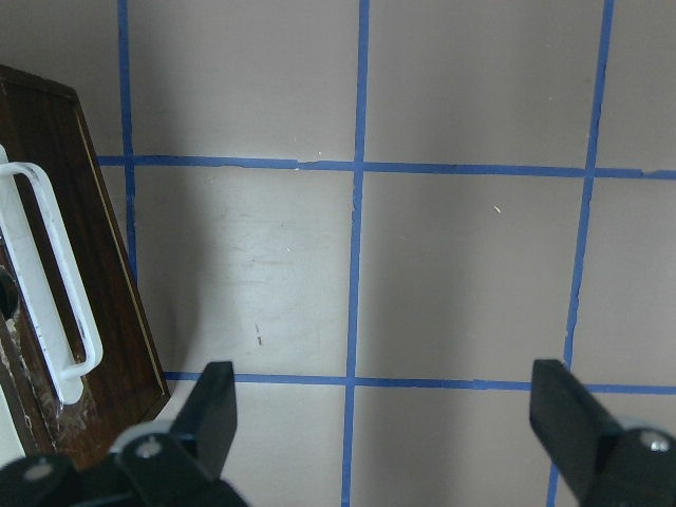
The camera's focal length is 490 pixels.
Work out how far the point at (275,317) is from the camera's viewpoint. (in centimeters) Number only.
54.0

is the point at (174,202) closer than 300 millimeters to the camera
no

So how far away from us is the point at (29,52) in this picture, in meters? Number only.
0.492

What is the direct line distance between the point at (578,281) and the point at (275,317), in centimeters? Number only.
33.0

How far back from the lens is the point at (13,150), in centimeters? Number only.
38.5

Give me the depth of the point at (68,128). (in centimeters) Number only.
47.2

